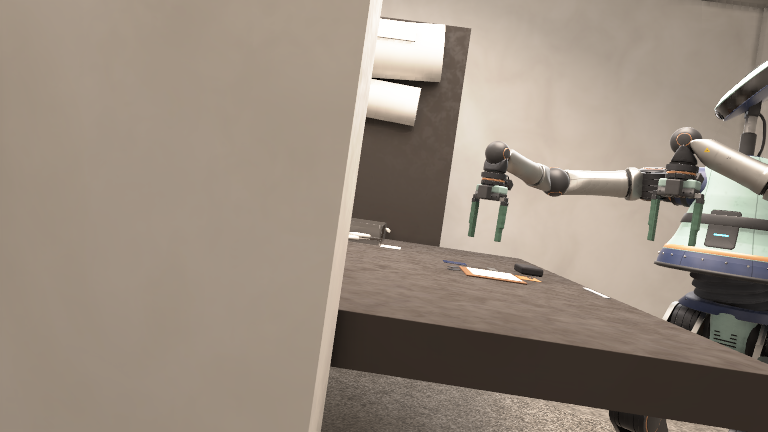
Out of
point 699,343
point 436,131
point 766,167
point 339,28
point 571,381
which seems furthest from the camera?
point 436,131

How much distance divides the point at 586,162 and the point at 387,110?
1.686 m

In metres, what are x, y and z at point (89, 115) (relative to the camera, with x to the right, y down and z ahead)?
(-0.329, -0.112, 0.628)

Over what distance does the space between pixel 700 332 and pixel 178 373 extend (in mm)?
1575

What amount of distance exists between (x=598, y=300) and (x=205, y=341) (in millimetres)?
1014

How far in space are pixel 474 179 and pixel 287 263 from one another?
10.379 feet

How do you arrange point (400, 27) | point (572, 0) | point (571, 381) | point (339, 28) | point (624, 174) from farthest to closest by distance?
point (572, 0)
point (400, 27)
point (624, 174)
point (571, 381)
point (339, 28)

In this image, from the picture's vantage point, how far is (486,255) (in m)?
2.507

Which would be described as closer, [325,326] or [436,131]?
[325,326]

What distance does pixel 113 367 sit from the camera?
0.629 metres

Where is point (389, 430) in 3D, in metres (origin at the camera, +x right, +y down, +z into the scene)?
(0.021, 0.826, 2.162)

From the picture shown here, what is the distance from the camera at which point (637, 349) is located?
791mm

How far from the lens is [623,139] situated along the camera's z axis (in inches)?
143.63

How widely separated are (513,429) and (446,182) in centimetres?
113.3

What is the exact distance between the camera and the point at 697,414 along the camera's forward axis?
2.461 feet

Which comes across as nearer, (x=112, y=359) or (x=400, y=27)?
(x=112, y=359)

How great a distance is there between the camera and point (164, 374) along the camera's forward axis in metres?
0.627

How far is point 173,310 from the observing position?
0.626 meters

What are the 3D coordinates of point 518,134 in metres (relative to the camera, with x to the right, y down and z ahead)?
(0.881, -0.534, 3.676)

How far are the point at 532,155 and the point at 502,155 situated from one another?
7.437ft

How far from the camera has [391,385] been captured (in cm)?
271.5

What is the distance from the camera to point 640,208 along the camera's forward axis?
364.8 cm
